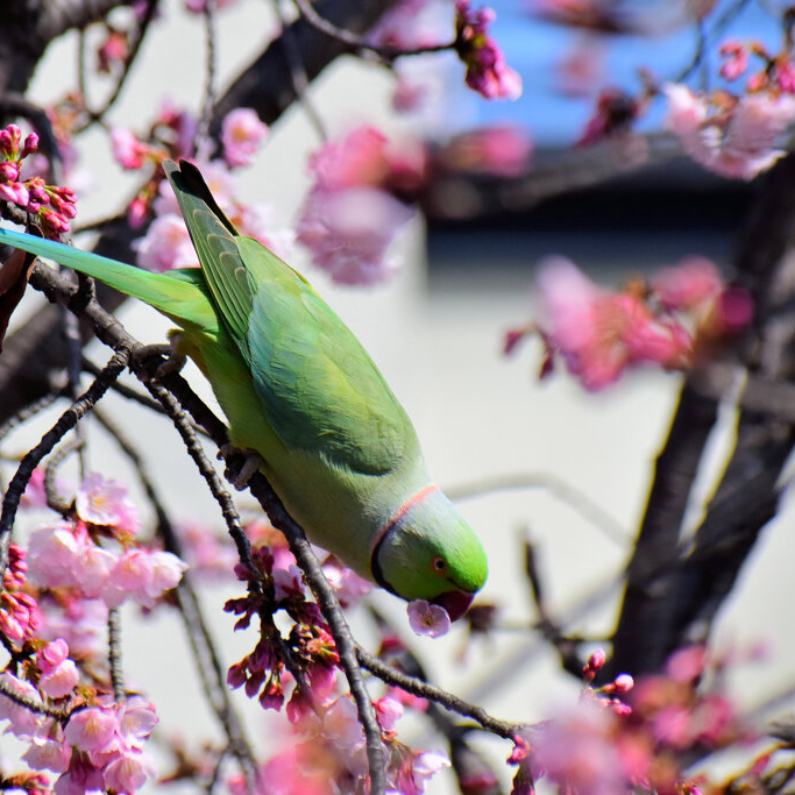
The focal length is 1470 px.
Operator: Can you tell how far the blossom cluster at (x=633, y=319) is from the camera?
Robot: around 75.5 cm
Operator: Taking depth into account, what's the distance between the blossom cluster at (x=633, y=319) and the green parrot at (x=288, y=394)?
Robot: around 21.8 cm
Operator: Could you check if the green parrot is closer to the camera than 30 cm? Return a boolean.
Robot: false
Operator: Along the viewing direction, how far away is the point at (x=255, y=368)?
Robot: around 64.1 cm
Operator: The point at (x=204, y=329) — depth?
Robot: around 65.5 cm
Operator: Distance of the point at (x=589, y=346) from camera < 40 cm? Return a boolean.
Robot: false
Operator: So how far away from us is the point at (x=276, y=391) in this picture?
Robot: around 63.3 cm
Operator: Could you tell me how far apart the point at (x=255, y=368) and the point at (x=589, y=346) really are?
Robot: around 21.0 cm
